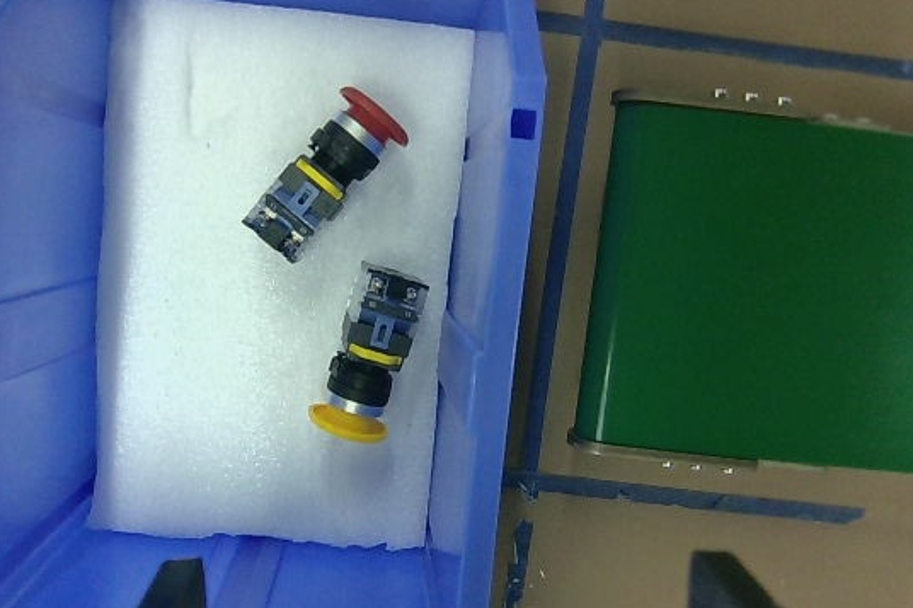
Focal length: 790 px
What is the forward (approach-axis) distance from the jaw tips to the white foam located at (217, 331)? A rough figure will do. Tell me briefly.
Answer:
Roughly 227 millimeters ahead of the tips.
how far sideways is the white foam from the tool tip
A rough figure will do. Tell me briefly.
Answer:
93 millimeters left, more or less.
